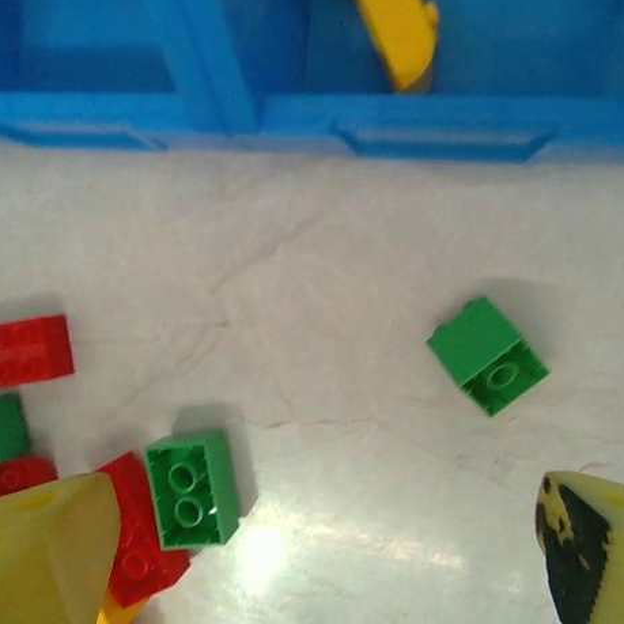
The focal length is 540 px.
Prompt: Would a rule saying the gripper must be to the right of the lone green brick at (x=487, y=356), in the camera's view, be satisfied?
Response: no

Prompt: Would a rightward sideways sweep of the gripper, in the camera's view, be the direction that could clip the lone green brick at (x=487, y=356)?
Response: yes

